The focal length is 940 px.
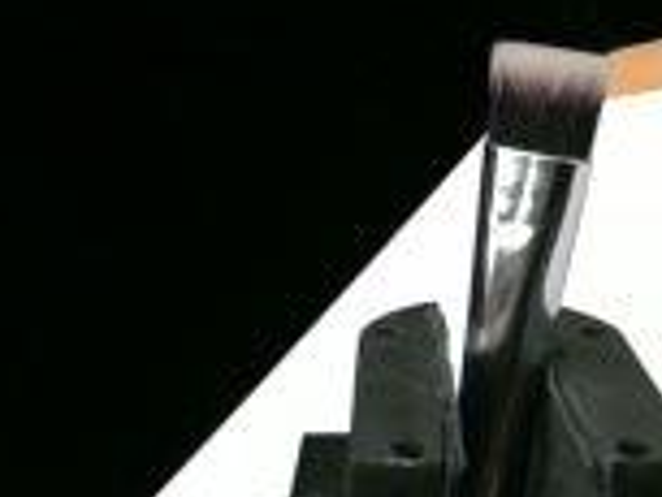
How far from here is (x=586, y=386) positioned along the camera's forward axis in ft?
0.275

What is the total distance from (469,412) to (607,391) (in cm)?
1.3

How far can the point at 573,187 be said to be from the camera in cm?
7.8

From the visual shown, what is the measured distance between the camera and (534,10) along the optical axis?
5.247 feet

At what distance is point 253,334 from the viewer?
1421 millimetres

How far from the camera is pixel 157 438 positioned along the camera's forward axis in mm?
1333

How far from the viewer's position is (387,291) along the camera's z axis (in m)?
0.521

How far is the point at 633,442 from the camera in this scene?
0.075m

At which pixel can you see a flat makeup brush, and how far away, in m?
(530, 222), 0.080 m

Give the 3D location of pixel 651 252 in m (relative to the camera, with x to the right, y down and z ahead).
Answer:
(0.137, 0.002, 0.393)

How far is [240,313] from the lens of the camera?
140.8cm

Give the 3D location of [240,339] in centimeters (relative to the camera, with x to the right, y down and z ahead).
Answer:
(-13.1, 13.8, 140.8)

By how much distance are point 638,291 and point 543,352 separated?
31.0cm

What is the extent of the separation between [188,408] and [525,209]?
1.320 metres

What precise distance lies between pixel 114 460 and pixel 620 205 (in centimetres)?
101.1
